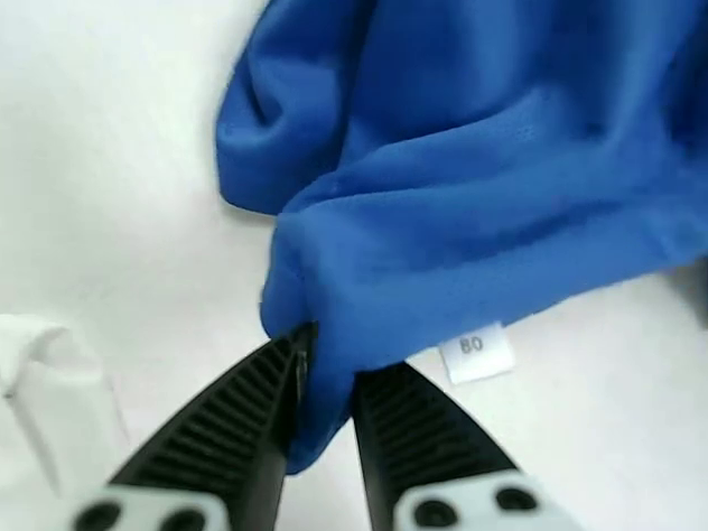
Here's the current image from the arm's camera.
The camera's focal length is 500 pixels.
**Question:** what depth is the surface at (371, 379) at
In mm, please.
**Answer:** ~115 mm

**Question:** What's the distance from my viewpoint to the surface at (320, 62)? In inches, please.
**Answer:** ~6.5 in

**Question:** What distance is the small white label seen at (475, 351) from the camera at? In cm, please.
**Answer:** ~19.3 cm

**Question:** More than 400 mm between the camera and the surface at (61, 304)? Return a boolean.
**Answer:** false

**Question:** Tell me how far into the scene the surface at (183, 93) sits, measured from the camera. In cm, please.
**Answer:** ~19.0 cm

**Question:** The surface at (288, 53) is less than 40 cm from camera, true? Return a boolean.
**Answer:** true

